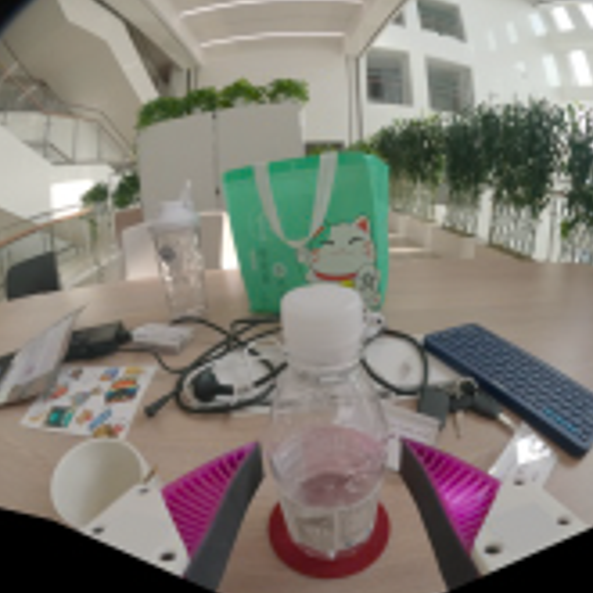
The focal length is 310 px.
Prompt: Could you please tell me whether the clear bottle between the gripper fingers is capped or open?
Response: Capped with a white lid.

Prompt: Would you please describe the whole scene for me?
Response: A gripper with magenta ribbed fingers is positioned around a clear plastic bottle on a light brown table. Around it are a green bag with a cartoon cat, a dark blue keyboard, coiled black cables, a sheet of stickers, a cup and another clear bottle. The table is in a bright, airy indoor space with white walls and green plants.

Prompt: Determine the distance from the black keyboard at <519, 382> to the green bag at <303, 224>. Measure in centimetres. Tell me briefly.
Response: Straight line: 36.2 centimetres.

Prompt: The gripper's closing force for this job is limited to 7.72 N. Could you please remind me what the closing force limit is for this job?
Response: The closing force limit for this job is 7.72 N.

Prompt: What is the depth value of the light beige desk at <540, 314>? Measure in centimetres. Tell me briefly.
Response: It's roughly 46.7 centimetres from the lens.

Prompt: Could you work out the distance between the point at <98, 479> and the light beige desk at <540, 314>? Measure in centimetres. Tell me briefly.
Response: Around 69.5 centimetres.

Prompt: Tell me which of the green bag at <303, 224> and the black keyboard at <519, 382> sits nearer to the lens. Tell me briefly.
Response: The black keyboard, it seems.

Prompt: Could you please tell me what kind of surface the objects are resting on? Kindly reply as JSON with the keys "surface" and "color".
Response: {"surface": "table", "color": "light brown"}

